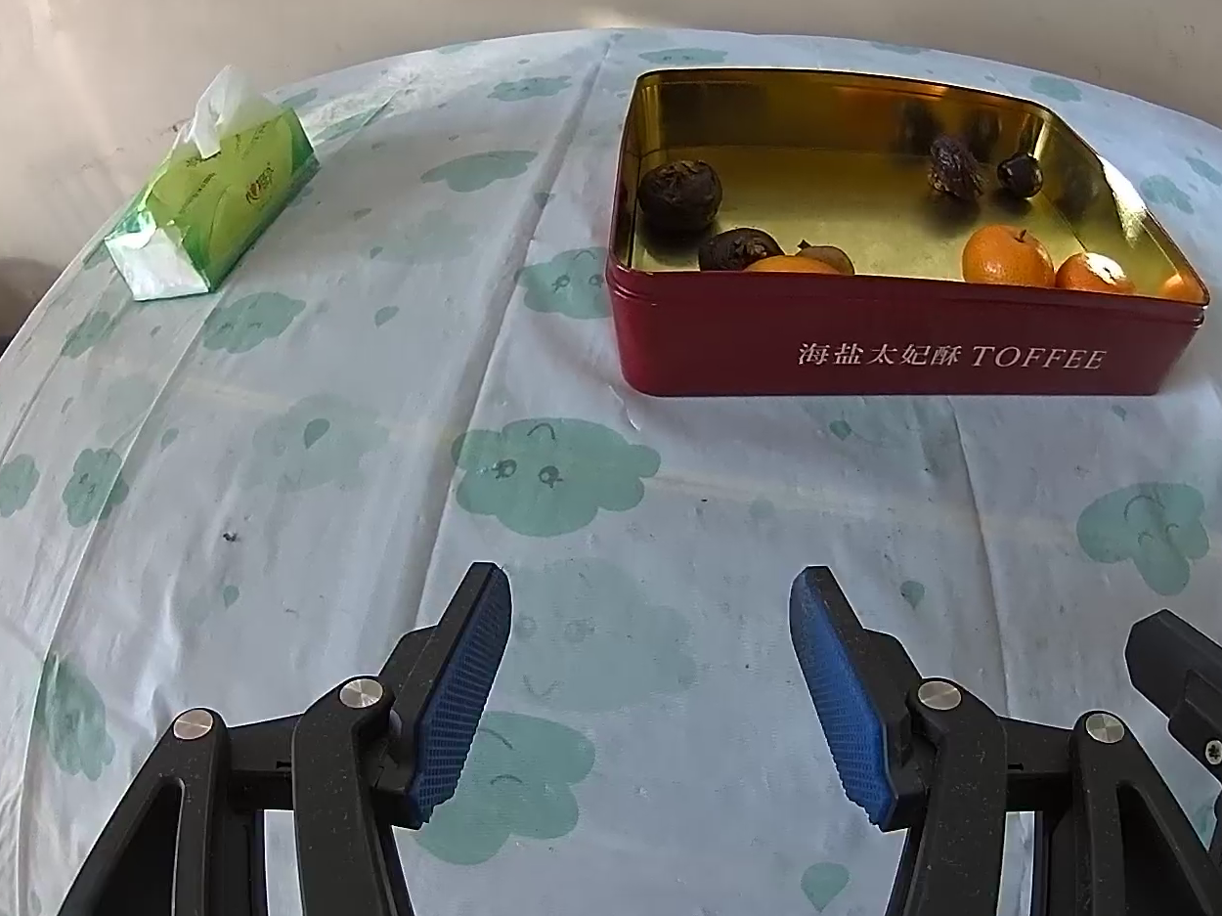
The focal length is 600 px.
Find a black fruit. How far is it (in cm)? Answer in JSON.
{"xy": [728, 252], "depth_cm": 22.0}
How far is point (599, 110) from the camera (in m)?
0.357
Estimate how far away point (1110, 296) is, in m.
0.155
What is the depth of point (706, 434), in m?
0.195
